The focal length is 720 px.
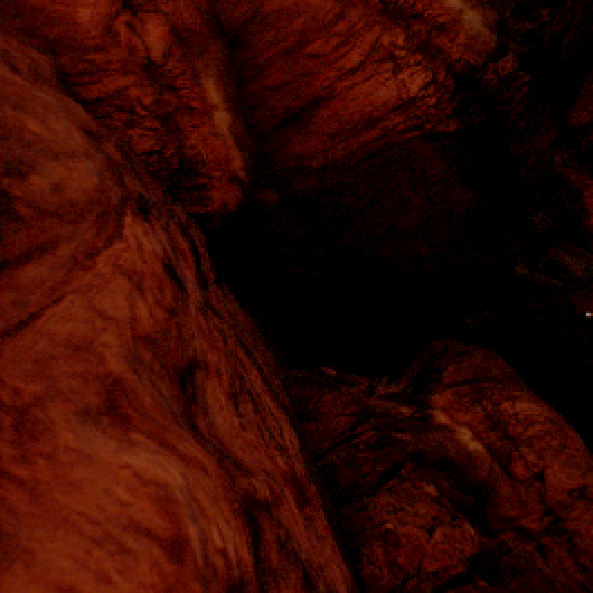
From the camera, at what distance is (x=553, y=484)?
43.4 feet

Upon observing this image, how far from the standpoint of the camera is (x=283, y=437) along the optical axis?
12.6m

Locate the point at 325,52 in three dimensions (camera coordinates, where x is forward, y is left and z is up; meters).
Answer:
(15.20, -0.67, 5.40)

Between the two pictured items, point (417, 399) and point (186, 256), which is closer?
point (186, 256)

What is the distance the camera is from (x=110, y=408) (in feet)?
30.6

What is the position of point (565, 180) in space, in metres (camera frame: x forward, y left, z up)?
(12.01, -4.77, 2.07)

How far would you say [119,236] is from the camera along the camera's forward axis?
10.8 metres

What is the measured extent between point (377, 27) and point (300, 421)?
8.47 meters

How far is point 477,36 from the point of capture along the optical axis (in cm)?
1547

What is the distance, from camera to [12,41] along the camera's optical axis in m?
13.3

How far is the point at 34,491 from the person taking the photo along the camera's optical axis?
26.6ft

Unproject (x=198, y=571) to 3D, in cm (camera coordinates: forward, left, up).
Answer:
(845, 99, -290)

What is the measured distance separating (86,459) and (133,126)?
26.3 ft

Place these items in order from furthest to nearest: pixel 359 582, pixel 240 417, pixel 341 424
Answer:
pixel 341 424, pixel 359 582, pixel 240 417

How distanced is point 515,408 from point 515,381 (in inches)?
32.8

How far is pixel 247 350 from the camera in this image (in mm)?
14057

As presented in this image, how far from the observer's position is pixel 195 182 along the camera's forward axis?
15695mm

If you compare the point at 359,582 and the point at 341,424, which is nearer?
the point at 359,582

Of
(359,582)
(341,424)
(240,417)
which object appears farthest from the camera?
(341,424)

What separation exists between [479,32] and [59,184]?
1005 cm

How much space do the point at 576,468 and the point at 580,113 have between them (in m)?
6.82

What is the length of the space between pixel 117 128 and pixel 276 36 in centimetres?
399

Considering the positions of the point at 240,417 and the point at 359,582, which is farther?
the point at 359,582
